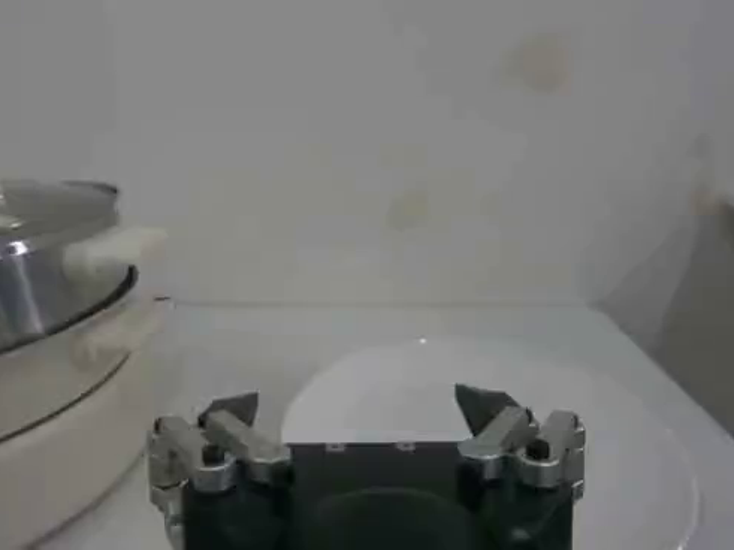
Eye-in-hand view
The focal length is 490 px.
From the look of it, the surface at (423, 47) is 608 mm from the camera.
As the crow flies, the surface at (45, 402) to the surface at (534, 159) is 593 mm.
The surface at (76, 343) sits 315 mm from the camera.
From the viewpoint of this photo, the surface at (534, 159) is 644 mm away.
The camera sees the surface at (506, 29) at a depth of 598 mm.
Between the surface at (45, 402) and the surface at (396, 417), the one that comes first in depth is the surface at (45, 402).
The photo places the surface at (646, 59) at a depth of 602 mm.
